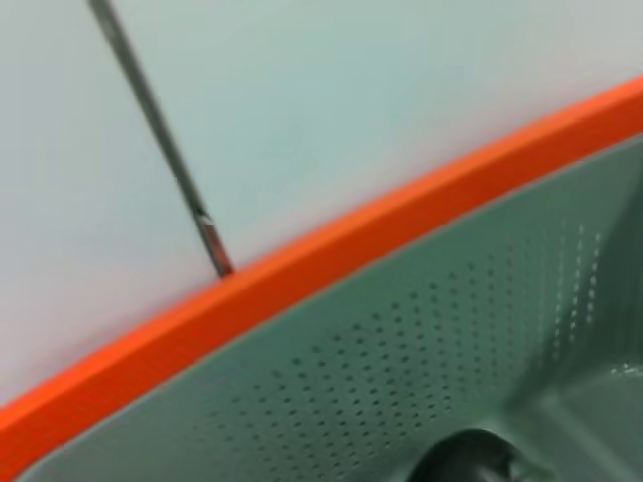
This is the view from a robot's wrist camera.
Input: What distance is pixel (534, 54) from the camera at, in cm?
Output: 25.0 centimeters.
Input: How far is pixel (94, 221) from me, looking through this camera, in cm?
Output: 20.3 centimeters.
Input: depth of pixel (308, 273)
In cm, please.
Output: 23.2 centimeters.
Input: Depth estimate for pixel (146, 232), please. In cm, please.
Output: 21.4 centimeters.
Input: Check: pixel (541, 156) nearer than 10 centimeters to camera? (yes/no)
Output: No.
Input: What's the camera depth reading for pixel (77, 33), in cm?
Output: 17.0 centimeters.
